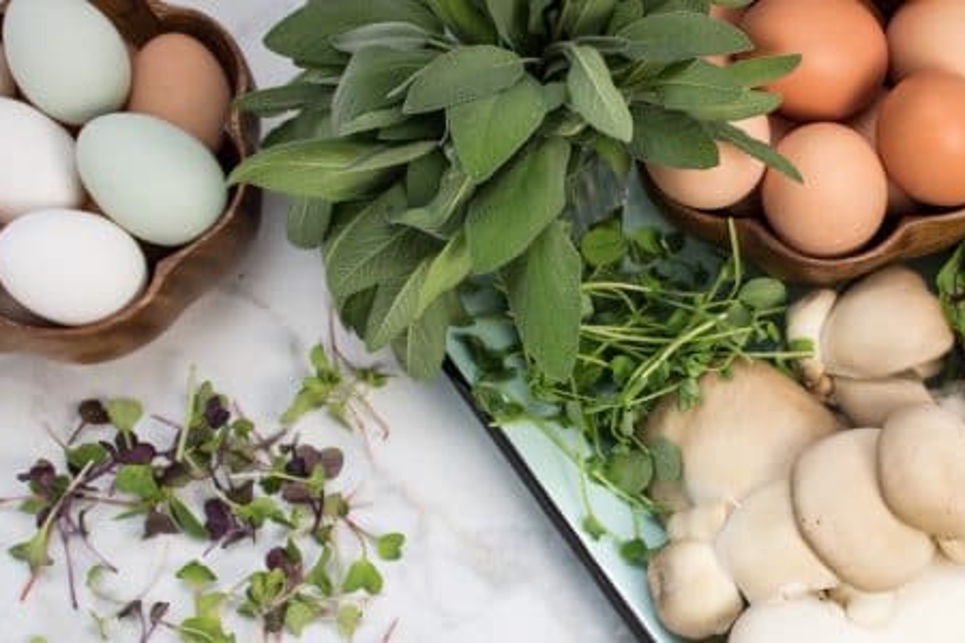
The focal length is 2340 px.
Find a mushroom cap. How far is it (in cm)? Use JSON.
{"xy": [740, 431], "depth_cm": 88.2}
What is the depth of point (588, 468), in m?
0.90
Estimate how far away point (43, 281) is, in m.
0.85
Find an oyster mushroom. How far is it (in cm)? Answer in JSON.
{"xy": [854, 515], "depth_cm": 83.6}
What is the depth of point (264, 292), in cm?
96.8
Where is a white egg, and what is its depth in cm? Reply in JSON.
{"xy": [69, 266], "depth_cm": 85.3}
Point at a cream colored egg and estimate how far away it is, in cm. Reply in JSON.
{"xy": [717, 176], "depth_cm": 85.7}
